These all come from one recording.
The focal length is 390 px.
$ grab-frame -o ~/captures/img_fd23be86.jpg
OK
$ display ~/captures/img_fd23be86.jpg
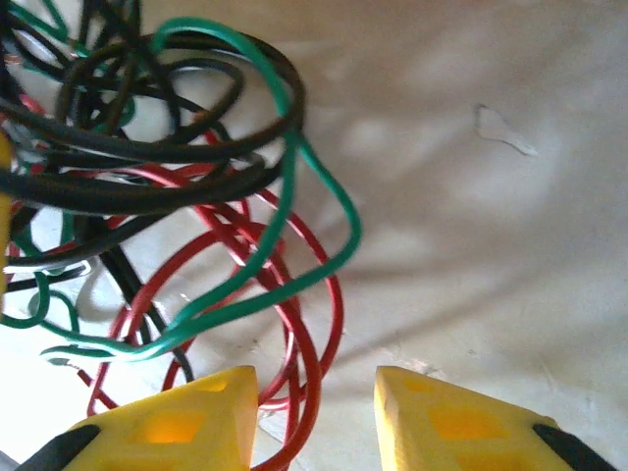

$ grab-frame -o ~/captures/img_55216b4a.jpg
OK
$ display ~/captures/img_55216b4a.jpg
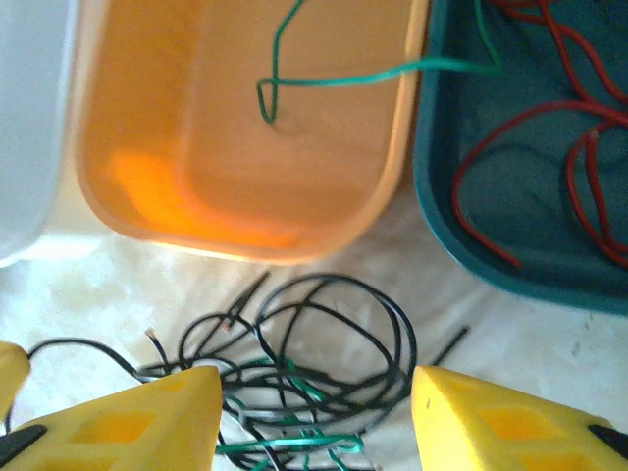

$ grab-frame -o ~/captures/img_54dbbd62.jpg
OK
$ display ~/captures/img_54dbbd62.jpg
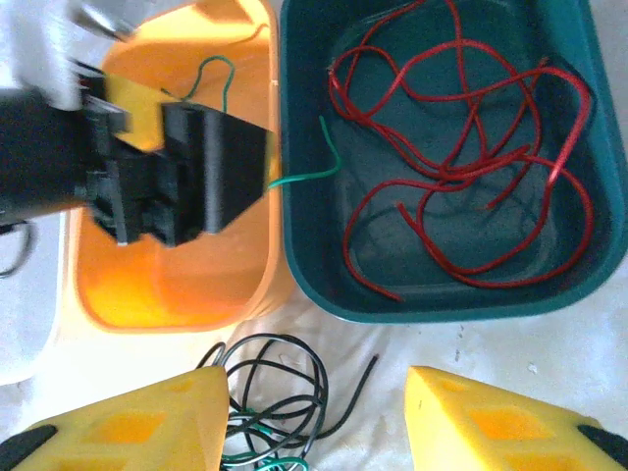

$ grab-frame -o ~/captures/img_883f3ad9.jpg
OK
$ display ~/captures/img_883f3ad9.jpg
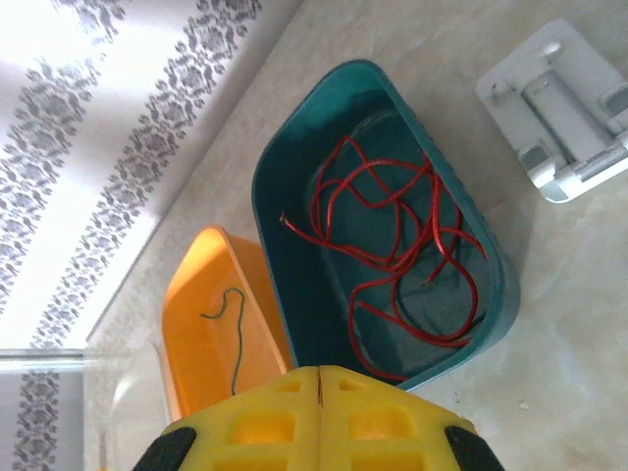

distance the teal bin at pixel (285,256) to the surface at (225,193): 23.5 centimetres
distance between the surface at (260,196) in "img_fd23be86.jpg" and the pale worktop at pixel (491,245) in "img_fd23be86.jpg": 6.6 centimetres
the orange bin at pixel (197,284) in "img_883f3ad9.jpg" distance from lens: 46.6 centimetres
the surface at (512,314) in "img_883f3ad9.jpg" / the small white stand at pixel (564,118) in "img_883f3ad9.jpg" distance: 11.6 centimetres
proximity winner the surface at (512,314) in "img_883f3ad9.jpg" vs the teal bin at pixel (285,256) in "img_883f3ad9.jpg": the surface at (512,314) in "img_883f3ad9.jpg"
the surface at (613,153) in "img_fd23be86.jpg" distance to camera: 8.8 centimetres
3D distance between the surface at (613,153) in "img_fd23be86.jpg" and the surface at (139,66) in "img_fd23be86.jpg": 12.1 centimetres
